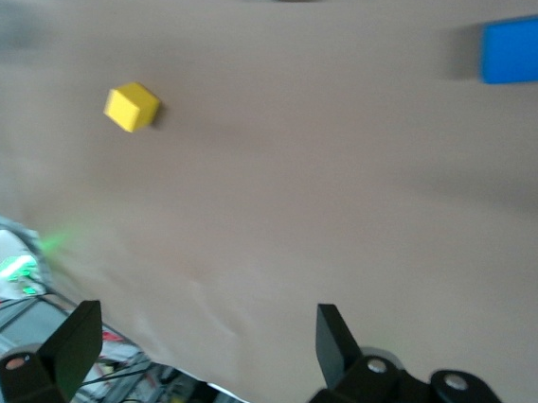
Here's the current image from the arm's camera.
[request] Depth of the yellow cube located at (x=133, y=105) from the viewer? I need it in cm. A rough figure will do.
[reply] Depth: 53 cm.
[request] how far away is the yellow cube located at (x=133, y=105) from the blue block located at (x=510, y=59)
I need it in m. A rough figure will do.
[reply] I'd say 0.44 m.
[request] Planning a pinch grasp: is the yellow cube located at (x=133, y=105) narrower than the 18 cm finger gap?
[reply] yes
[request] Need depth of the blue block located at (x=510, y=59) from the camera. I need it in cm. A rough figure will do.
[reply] It's 31 cm away.
